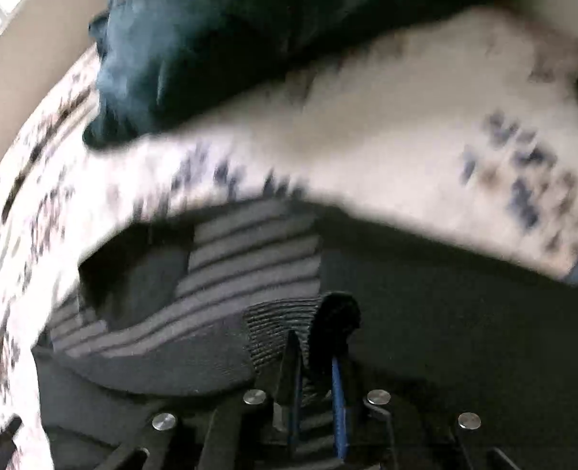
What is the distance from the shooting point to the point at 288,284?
18.8 centimetres

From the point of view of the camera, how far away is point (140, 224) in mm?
263

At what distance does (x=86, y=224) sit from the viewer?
0.36 m

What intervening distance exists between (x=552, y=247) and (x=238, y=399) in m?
0.23

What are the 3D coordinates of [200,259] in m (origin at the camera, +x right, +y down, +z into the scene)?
(-0.071, 0.018, 0.227)

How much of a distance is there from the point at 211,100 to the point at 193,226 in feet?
0.53

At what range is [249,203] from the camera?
234mm

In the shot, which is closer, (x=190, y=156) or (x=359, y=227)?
(x=359, y=227)

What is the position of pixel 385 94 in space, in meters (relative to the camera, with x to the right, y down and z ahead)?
(0.089, -0.136, 0.247)

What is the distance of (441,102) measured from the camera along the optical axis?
22.3cm

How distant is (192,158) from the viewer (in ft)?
1.00

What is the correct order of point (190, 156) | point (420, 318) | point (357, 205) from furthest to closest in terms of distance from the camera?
point (190, 156), point (357, 205), point (420, 318)

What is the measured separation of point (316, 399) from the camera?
0.14m

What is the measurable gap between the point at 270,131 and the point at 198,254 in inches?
5.45

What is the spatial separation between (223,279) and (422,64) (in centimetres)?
28.4

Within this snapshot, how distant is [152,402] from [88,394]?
0.11 meters

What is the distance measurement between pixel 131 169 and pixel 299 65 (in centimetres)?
25.2

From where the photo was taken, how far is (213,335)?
0.19 metres

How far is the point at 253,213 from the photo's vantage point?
22.7 cm

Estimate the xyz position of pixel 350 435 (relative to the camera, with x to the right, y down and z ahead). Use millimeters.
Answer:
(15, 50, 60)

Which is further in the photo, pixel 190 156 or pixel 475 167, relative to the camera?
pixel 190 156

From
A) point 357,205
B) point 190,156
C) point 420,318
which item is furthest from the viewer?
point 190,156
